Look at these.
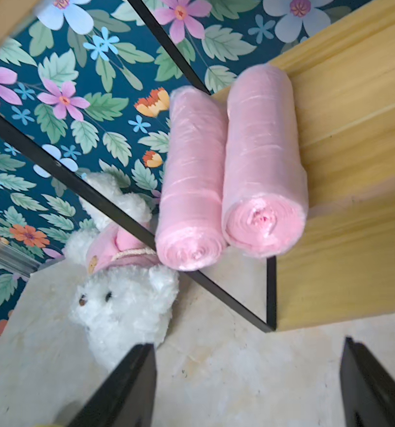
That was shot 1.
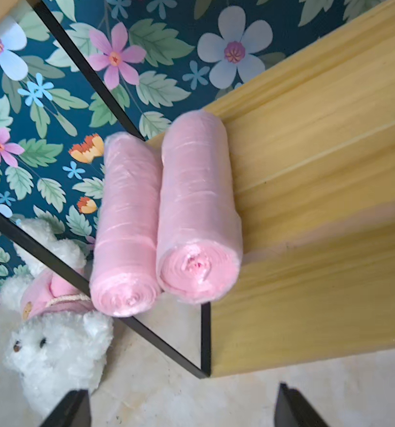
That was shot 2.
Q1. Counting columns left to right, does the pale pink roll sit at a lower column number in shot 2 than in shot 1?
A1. Yes.

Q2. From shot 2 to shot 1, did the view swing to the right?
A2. No.

